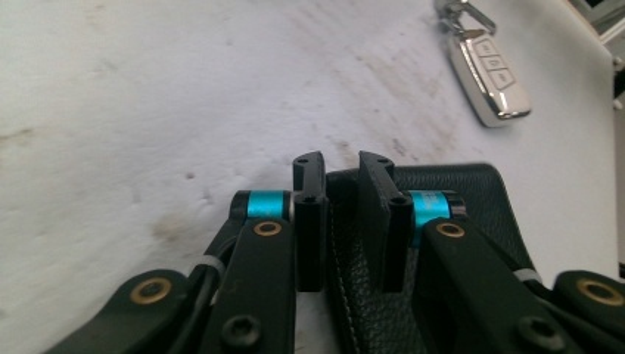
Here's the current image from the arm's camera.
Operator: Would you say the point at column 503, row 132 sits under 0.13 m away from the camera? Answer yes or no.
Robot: no
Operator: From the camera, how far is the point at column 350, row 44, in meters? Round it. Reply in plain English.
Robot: Looking through the camera, the point at column 350, row 44 is about 0.17 m away.
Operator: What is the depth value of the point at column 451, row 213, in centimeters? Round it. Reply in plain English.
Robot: The point at column 451, row 213 sits 8 cm from the camera.
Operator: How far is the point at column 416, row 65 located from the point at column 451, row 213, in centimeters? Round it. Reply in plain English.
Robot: In the real scene, the point at column 416, row 65 and the point at column 451, row 213 are separated by 13 cm, point to point.
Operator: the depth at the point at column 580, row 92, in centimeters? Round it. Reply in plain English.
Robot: The distance from the camera to the point at column 580, row 92 is 29 cm.
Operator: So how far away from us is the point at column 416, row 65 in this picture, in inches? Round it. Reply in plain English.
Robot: The point at column 416, row 65 appears at a camera distance of 7 in.
